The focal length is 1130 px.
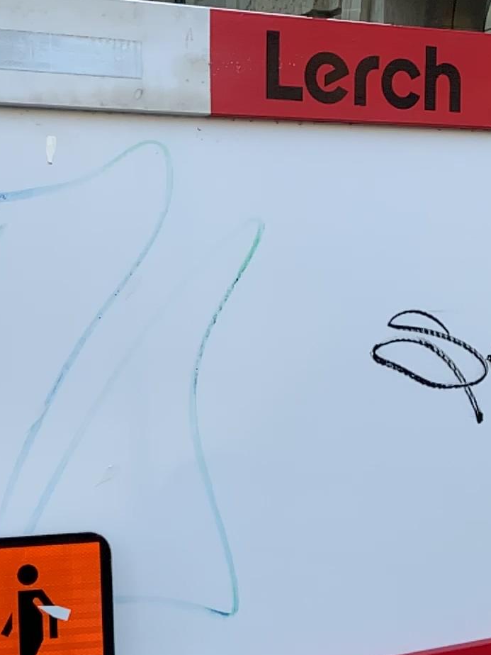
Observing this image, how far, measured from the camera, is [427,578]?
5.83 feet

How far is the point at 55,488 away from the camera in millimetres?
1484

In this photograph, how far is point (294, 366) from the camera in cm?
167

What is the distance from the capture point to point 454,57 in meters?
1.74

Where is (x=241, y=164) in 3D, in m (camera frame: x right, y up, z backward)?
(-0.01, 0.23, -1.61)

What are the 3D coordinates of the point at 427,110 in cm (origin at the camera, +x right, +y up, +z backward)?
(28, 33, -174)

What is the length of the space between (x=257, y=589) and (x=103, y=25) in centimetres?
81

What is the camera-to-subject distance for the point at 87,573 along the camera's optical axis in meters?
1.47

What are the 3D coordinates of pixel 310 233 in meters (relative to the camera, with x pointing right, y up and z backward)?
(0.10, 0.14, -1.67)

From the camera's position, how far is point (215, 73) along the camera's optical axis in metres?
1.58

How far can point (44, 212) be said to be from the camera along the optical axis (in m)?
1.47

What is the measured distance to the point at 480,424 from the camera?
1.82m

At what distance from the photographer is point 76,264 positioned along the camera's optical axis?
1.50 metres
